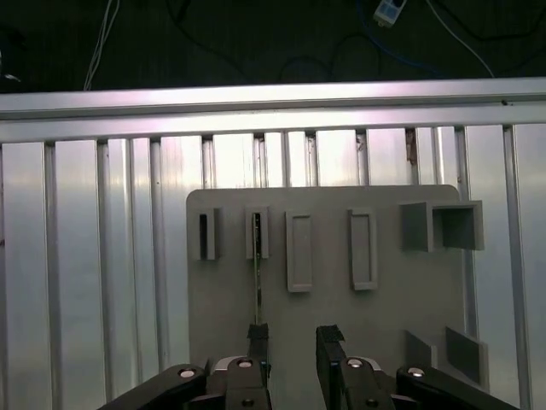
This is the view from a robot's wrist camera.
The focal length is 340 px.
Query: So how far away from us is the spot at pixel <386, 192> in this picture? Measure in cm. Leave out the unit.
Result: 25.5
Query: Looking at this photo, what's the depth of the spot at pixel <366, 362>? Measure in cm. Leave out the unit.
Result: 11.3
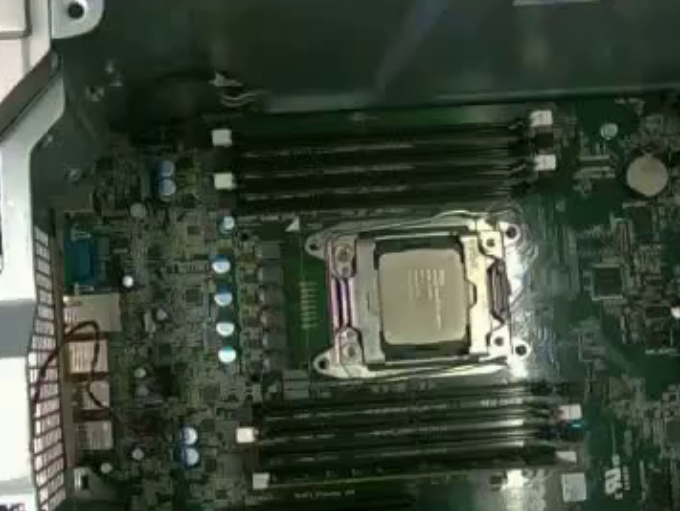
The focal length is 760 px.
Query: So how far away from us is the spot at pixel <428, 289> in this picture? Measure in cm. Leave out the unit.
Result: 36.2
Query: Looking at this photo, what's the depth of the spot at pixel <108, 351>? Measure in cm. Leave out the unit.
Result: 31.8
